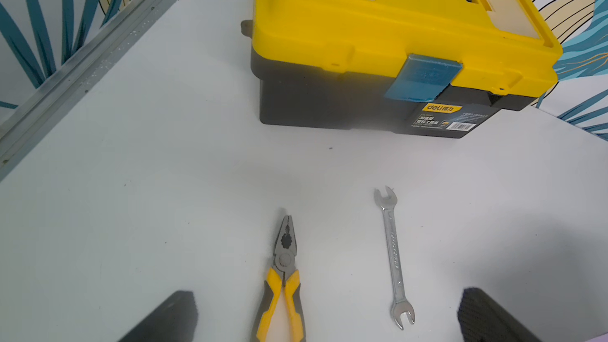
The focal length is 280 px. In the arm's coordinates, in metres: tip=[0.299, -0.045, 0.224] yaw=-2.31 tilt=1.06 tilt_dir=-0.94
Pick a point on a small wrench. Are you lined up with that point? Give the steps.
Small wrench: at (386, 203)
Where the gripper would land if it went straight down: (255, 316)
Error right in the image ~ 0.152 m
Error up in the image ~ 0.120 m
Image right, in the arm's axes = (cos(yaw), sin(yaw)) = (cos(-2.31), sin(-2.31)) = (-0.674, -0.739)
Image up, in the arm's axes = (-sin(yaw), cos(yaw)) = (0.739, -0.674)
Move = error right * image right + error up * image up = 0.152 * (-0.674, -0.739) + 0.120 * (0.739, -0.674) = (-0.014, -0.193) m
New position = tip + move = (0.299, -0.045) + (-0.014, -0.193) = (0.285, -0.238) m
Distance to move = sqrt((-0.014)**2 + (-0.193)**2) = 0.194 m
Lined up (within 0.02 m)? 0.194 >= 0.02, so no
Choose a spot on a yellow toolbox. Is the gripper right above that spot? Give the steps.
Yellow toolbox: at (402, 39)
Where the gripper would land if it went straight down: (255, 316)
Error right in the image ~ 0.090 m
Error up in the image ~ 0.207 m
Image right, in the arm's axes = (cos(yaw), sin(yaw)) = (cos(-2.31), sin(-2.31)) = (-0.674, -0.739)
Image up, in the arm's axes = (-sin(yaw), cos(yaw)) = (0.739, -0.674)
Move = error right * image right + error up * image up = 0.090 * (-0.674, -0.739) + 0.207 * (0.739, -0.674) = (0.092, -0.206) m
New position = tip + move = (0.299, -0.045) + (0.092, -0.206) = (0.391, -0.251) m
Distance to move = sqrt(0.092**2 + (-0.206)**2) = 0.226 m
Lined up (within 0.02 m)? 0.226 >= 0.02, so no
